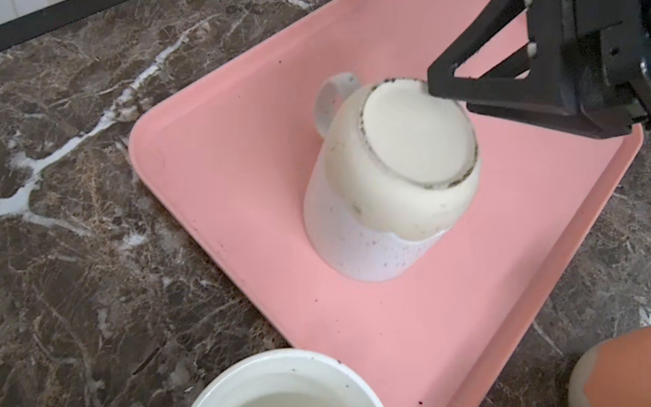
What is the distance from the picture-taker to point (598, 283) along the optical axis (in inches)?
13.58

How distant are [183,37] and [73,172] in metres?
0.125

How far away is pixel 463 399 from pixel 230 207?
18.6cm

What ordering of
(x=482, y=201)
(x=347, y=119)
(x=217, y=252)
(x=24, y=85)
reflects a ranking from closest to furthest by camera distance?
1. (x=347, y=119)
2. (x=217, y=252)
3. (x=24, y=85)
4. (x=482, y=201)

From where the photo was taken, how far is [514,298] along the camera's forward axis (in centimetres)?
31.9

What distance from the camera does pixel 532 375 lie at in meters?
0.299

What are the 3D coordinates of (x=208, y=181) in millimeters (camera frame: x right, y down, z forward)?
(-75, -13, 304)

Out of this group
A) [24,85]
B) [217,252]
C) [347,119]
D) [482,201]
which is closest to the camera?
[347,119]

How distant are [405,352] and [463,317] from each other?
0.050 meters

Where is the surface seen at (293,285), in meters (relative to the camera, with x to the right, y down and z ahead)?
(-0.019, 0.049, 0.286)

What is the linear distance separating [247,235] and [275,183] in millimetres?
41

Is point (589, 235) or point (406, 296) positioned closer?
point (406, 296)

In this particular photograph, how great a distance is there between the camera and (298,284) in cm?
28.7

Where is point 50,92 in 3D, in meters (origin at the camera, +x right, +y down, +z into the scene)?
(-0.175, -0.065, 0.310)

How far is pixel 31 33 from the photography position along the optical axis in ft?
1.082

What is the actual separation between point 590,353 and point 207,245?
0.835 feet

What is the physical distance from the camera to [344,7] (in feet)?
1.301

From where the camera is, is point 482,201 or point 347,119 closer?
point 347,119

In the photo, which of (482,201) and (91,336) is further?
(482,201)

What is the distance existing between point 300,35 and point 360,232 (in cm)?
19.0

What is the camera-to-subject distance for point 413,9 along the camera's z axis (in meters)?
0.423

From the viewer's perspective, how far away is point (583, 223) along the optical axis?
0.353 meters

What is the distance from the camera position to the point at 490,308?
31.1cm
